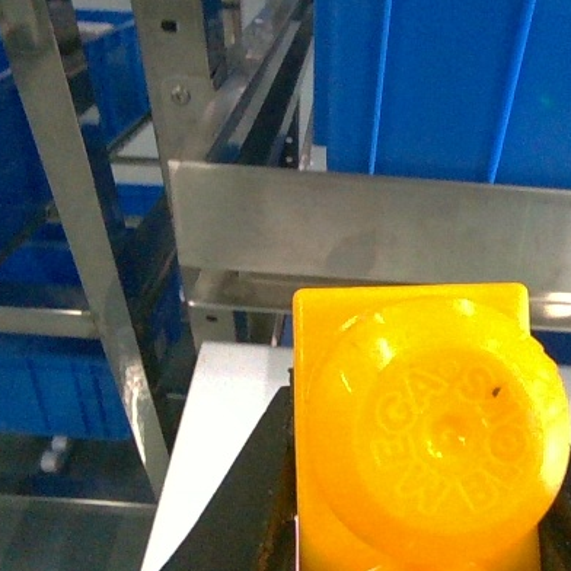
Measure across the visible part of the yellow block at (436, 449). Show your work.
Real size ≈ 3.2 cm
Opposite edges: (296, 449), (568, 449)
Size in pixels = 568 - 296 = 272 px
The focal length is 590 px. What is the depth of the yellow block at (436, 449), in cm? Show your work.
Distance from the camera = focal length · real size / size in pixels = 590 · 3.2 / 272 = 6.9 cm
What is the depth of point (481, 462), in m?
0.07
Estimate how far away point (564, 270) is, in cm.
35.0
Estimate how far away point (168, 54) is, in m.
0.40
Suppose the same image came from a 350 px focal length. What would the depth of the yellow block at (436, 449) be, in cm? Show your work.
Distance from the camera = focal length · real size / size in pixels = 350 · 3.2 / 272 = 4.1 cm
